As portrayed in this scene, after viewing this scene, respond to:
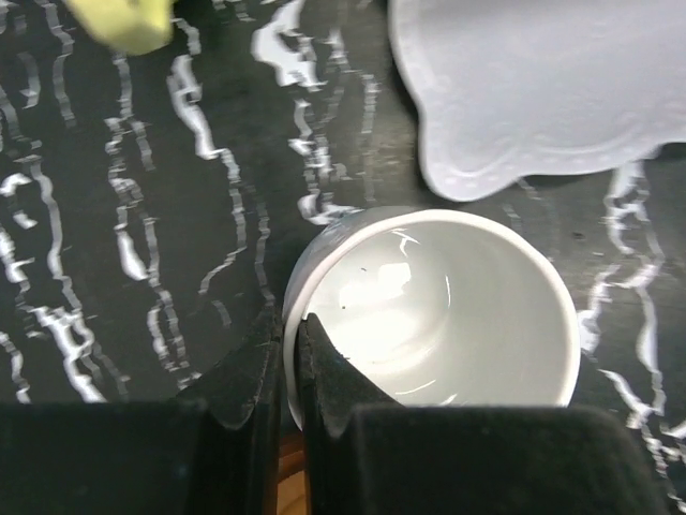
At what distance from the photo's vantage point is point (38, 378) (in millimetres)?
243

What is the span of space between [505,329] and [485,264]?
2.3cm

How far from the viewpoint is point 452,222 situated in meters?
0.137

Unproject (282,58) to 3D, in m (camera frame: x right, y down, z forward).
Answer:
(-0.029, -0.095, 0.220)

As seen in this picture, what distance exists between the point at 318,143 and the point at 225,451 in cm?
19.4

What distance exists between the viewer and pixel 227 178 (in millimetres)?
227

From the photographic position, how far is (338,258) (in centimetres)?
13.0

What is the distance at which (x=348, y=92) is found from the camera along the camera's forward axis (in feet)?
0.722

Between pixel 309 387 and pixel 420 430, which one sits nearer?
pixel 420 430

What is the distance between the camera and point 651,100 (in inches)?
8.29

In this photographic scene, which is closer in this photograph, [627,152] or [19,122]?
[627,152]

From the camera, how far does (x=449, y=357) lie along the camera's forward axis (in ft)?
0.586

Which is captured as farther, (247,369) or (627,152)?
(627,152)

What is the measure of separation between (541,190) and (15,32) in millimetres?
274

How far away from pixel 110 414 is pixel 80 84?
0.248 metres

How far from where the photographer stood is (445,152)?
211 millimetres

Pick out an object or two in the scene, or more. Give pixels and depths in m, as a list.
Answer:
- mug (452, 312): 0.184 m

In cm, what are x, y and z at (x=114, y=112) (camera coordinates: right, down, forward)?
(-11.7, -7.4, 22.6)
